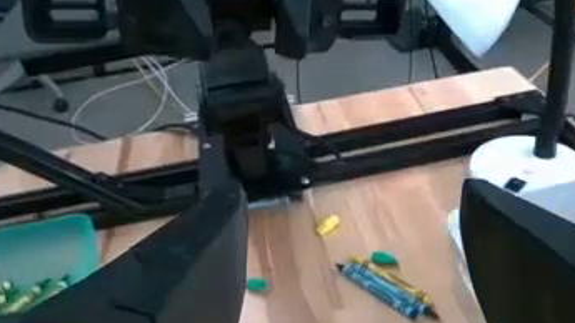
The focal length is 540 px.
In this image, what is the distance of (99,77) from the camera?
9.321ft

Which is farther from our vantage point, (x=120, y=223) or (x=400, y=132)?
(x=400, y=132)

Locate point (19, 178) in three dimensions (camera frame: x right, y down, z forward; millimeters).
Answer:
(-338, 21, 700)

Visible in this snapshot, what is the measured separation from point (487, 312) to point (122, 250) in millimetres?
535

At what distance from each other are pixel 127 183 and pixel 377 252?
29.0 cm

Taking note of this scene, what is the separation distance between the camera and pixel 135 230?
1.982 feet

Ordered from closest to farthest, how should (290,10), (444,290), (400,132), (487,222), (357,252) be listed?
(487,222)
(290,10)
(444,290)
(357,252)
(400,132)

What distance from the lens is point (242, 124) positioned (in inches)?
22.62

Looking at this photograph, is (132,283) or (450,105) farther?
(450,105)

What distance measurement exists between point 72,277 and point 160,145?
23.2 centimetres

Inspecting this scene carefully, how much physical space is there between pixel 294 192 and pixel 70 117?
7.112ft

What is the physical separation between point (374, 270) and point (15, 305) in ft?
1.112

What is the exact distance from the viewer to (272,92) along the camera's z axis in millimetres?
551

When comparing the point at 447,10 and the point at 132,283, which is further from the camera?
the point at 447,10

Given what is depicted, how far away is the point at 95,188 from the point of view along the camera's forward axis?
586 millimetres

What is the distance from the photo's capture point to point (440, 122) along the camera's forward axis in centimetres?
67.2

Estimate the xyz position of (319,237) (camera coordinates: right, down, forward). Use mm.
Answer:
(33, 76, 560)

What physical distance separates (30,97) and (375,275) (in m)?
2.634

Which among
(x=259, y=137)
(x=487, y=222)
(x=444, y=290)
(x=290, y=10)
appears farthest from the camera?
(x=259, y=137)

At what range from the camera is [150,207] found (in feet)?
1.983

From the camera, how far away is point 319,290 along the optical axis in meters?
0.507

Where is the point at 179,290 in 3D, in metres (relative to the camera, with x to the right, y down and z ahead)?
(-0.013, 0.015, 0.065)

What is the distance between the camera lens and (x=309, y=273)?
20.64 inches
